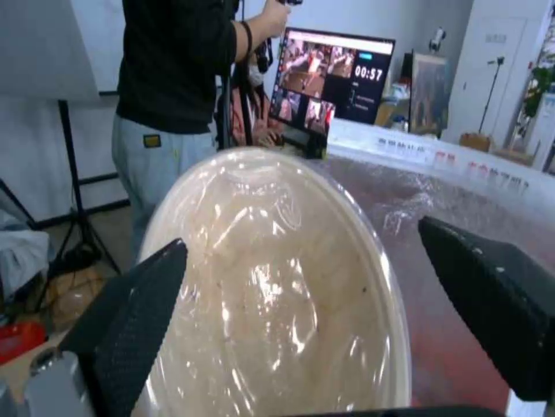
Input: How much distance lies between pixel column 97, row 114 and pixel column 175, row 85, point to point? (in m)
Output: 1.76
Input: How much distance lies between pixel column 526, row 68 and pixel column 59, row 51, point to point? (in m)
Output: 5.19
Input: How much distance lies between pixel column 433, row 121 and pixel column 54, row 164, point to point? (in m)
Output: 2.61
Input: what depth is pixel column 433, row 121 at
(in m)
Output: 1.69
